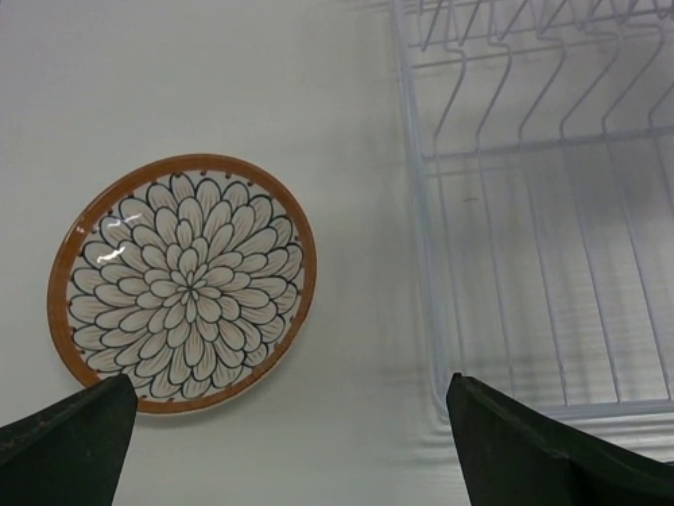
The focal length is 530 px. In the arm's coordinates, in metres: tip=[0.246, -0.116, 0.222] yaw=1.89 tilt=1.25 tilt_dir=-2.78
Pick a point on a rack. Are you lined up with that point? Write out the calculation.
Rack: at (572, 123)
Going straight down, the gripper lands at: (342, 470)
Error right in the picture ≈ 0.188 m
Error up in the picture ≈ 0.256 m
Picture right, in the arm's axes = (cos(yaw), sin(yaw)) = (cos(1.89), sin(1.89)) = (-0.314, 0.949)
Picture up, in the arm's axes = (-sin(yaw), cos(yaw)) = (-0.949, -0.314)
Move = error right × picture right + error up × picture up = 0.188 × (-0.314, 0.949) + 0.256 × (-0.949, -0.314) = (-0.302, 0.098) m
New position = tip + move = (0.246, -0.116) + (-0.302, 0.098) = (-0.056, -0.018) m
Length of the move = √((-0.302)² + 0.098²) = 0.318 m
Lined up (within 0.02 m)? 0.318 ≥ 0.02, so no
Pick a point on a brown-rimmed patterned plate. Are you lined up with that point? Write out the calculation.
Brown-rimmed patterned plate: at (182, 278)
Going straight down, the gripper lands at: (342, 470)
Error right in the picture ≈ -0.120 m
Error up in the picture ≈ 0.145 m
Picture right, in the arm's axes = (cos(yaw), sin(yaw)) = (cos(1.89), sin(1.89)) = (-0.314, 0.949)
Picture up, in the arm's axes = (-sin(yaw), cos(yaw)) = (-0.949, -0.314)
Move = error right × picture right + error up × picture up = -0.120 × (-0.314, 0.949) + 0.145 × (-0.949, -0.314) = (-0.100, -0.159) m
New position = tip + move = (0.246, -0.116) + (-0.100, -0.159) = (0.146, -0.275) m
Length of the move = √((-0.100)² + (-0.159)²) = 0.188 m
Lined up (within 0.02 m)? 0.188 ≥ 0.02, so no
